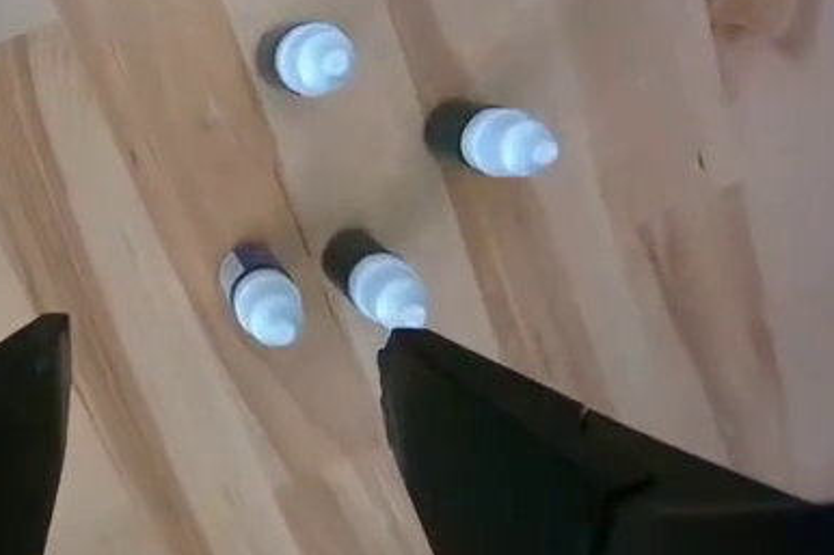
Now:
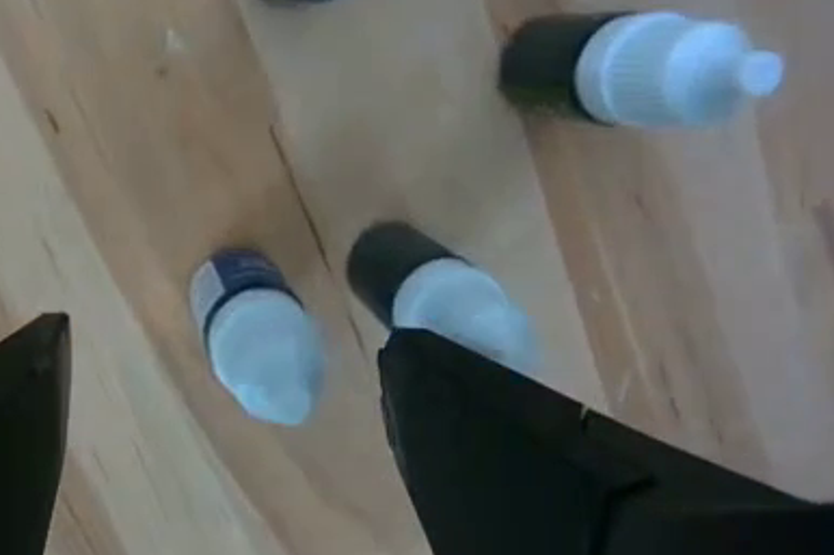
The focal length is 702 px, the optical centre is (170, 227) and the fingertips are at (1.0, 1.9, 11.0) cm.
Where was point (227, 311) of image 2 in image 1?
[244, 283]
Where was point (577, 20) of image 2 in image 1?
[464, 108]
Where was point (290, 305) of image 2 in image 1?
[284, 280]
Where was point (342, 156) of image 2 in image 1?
[320, 186]
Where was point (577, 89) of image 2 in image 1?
[463, 153]
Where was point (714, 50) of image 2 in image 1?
[525, 138]
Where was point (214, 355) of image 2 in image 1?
[236, 312]
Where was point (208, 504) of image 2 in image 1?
[225, 418]
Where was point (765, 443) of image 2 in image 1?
[610, 383]
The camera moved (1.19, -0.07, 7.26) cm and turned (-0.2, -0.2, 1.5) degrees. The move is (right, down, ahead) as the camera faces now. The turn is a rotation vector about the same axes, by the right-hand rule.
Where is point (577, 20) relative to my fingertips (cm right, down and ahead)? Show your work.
Match in image 1: (464, 108)
Lens distortion: small
With the camera's turn undone = (464, 108) rotated by (0.2, 0.2, -1.5) degrees = (464, 98)
Disparity in x = 464 - 577 = -113 px
Pixels from centre = 464 - 170 = 294 px
Depth = (focal length * move right - pixels from centre * move ahead) / disparity = (702 * 1.19 - 294 * 7.26) / (-113) = (835.38 - 2134.44) / (-113) = -1299.06 / (-113) = 11.5 cm
Right of the camera = (x - centre x) * depth / focal length = (577 - 170) * 11.5 / 702 = 6.7 cm
Down from the camera = (y - centre y) * depth / focal length = (20 - 227) * 11.5 / 702 = -3.4 cm
Offset = (right, down, depth) - fingertips = (6.7, -3.4, 11.5) - (1.0, 1.9, 11.0) = (5.7, -5.3, 0.5) cm
Between the fingers? no
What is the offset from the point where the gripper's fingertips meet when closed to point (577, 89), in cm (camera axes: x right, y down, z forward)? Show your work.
Match in image 1: (463, 153)
Lens distortion: small
With the camera's turn undone = (463, 153) rotated by (0.2, 0.2, -1.5) degrees = (464, 143)
Disparity in x = 464 - 577 = -113 px
Pixels from centre = 464 - 170 = 294 px
Depth = (focal length * move right - pixels from centre * move ahead) / disparity = (702 * 1.19 - 294 * 7.26) / (-113) = (835.38 - 2134.44) / (-113) = -1299.06 / (-113) = 11.5 cm
Right of the camera = (x - centre x) * depth / focal length = (577 - 170) * 11.5 / 702 = 6.7 cm
Down from the camera = (y - centre y) * depth / focal length = (89 - 227) * 11.5 / 702 = -2.3 cm
Offset = (right, down, depth) - fingertips = (6.7, -2.3, 11.5) - (1.0, 1.9, 11.0) = (5.7, -4.2, 0.5) cm
Between the fingers? no
